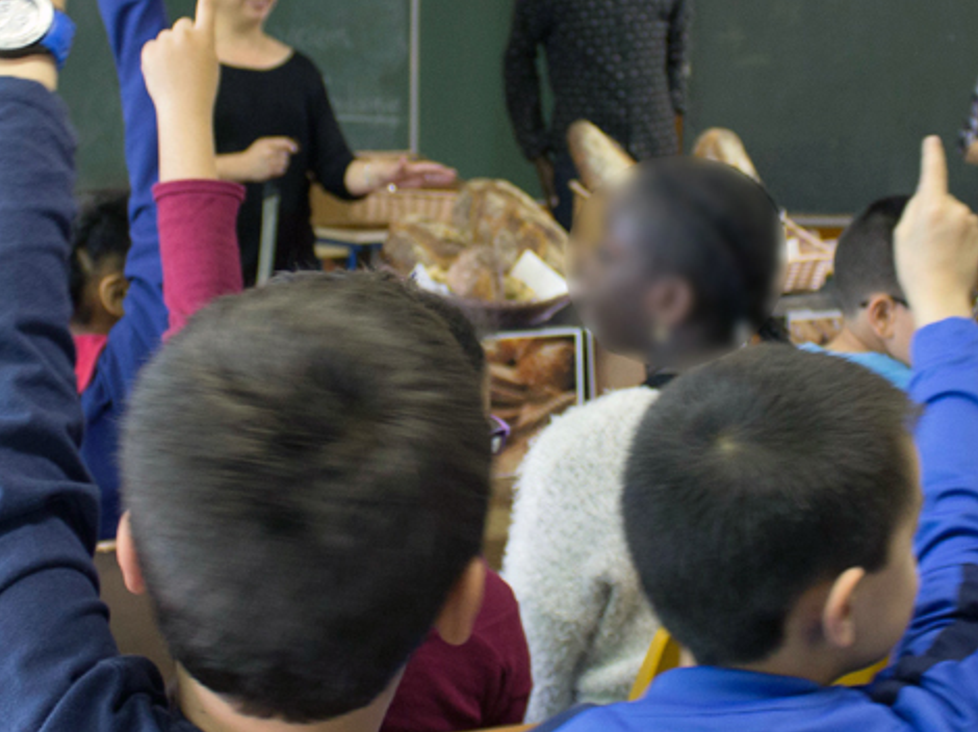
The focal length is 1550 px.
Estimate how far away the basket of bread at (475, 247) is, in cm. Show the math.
Endpoints: (382, 255), (568, 255)
Real size ≈ 29.0 cm
Apparent size = 568 - 382 = 186 px
Distance = focal length * real size / apparent size = 1550 * 29.0 / 186 = 241.7 cm
